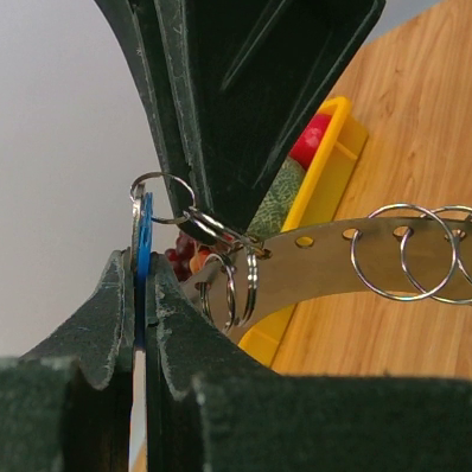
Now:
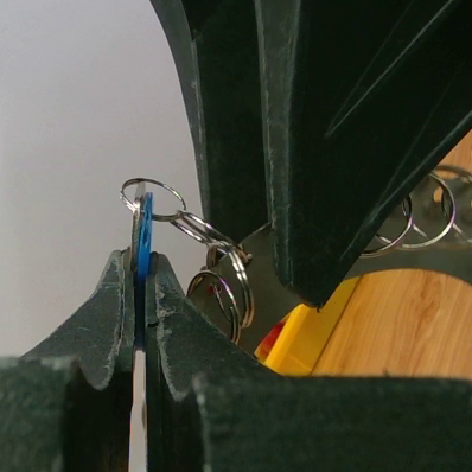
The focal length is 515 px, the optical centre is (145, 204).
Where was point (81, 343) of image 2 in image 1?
on the gripper
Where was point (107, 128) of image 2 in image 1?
[59, 118]
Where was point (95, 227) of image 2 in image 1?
[55, 219]
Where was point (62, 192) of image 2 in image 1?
[18, 187]
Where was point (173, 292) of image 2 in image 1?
on the gripper
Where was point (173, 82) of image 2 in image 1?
[124, 66]
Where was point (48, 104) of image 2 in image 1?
out of view
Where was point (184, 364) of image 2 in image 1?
on the gripper
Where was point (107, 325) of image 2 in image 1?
on the gripper
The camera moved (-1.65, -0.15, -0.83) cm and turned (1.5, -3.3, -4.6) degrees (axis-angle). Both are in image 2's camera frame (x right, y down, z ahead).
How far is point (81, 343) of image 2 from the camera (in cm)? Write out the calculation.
Match in image 1: it moves with the camera, so can't triangulate
Estimated depth ~ 8.3 cm
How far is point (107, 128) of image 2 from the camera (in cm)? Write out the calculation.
Match in image 1: (59, 118)
Lens distortion: small
Corrected for the turn = (59, 118) rotated by (-1.5, 3.3, 4.6) degrees = (96, 127)
Parallax in x = 96 - 107 = -11 px
Pixels from centre = 96 - 145 = -49 px
Depth = (focal length * move right - pixels from centre * move ahead) / parallax = (515 * (-1.65) - (-49) * (-0.83)) / (-11) = (-849.75 - 40.67) / (-11) = -890.42 / (-11) = 80.9 cm
